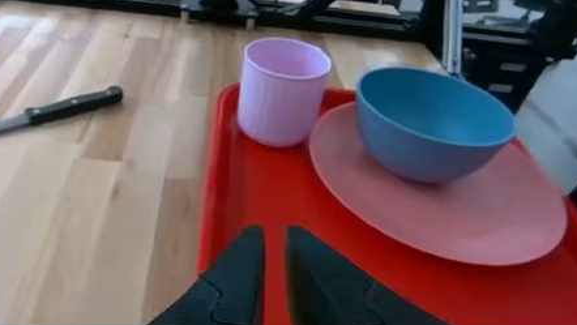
Prompt: Which is farther from the gripper's fingertips, the bowl at (x=436, y=125) or the tray at (x=569, y=293)?
Response: the bowl

Prompt: Taking the knife at (x=78, y=105) as the starting point, is the tray at (x=569, y=293) up or down in the frame?
Response: down

Prompt: Which side of the image would the knife at (x=78, y=105) move toward on its way to the tray at (x=569, y=293), the left or the right?
Response: right

